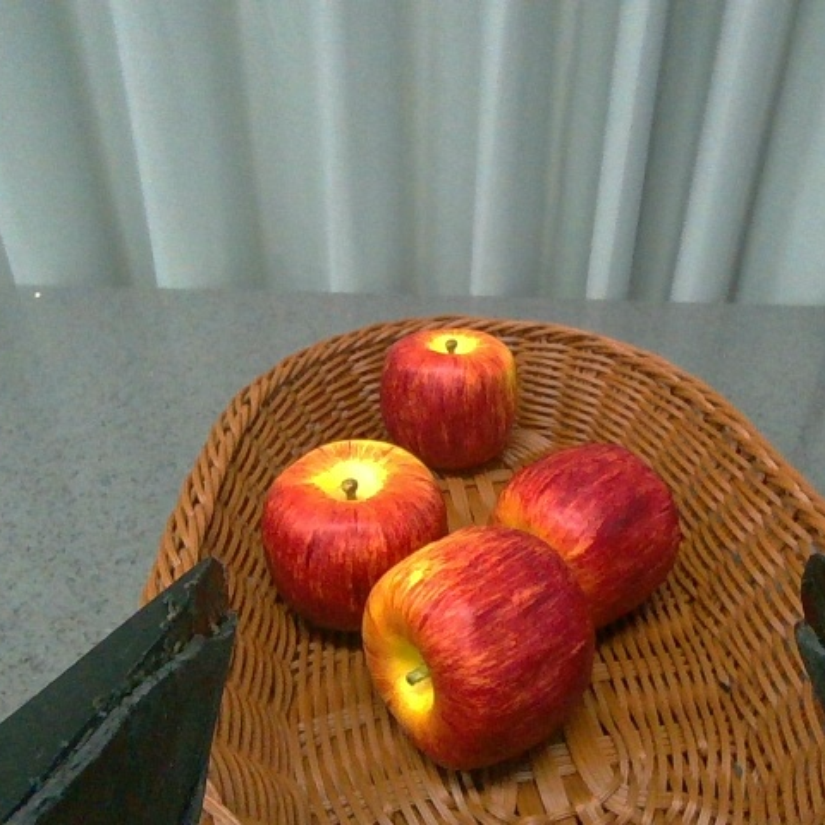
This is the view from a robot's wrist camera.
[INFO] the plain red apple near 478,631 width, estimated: 0.070 metres
